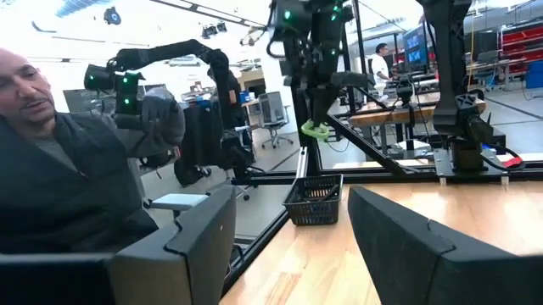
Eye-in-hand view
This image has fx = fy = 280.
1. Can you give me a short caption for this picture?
Black robot arms reach over a wooden table in a bright workshop while a man looks on from the left.
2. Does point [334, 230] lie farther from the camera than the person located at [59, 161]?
No
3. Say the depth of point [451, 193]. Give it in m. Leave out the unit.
0.55
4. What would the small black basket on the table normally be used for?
Holding or storing small items
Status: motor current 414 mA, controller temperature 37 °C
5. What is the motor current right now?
The motor current is 414 mA.
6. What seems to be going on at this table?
Robot arms appear to be being operated or tested around a small basket on a table.
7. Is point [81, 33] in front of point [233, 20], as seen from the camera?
Yes
